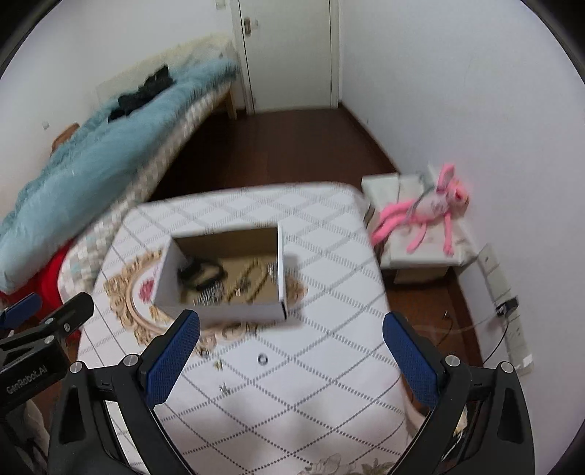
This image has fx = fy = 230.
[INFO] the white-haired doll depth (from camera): No white-haired doll in this image
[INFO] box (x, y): (219, 311)
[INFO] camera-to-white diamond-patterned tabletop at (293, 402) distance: 0.23 m
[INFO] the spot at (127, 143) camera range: 0.50 m
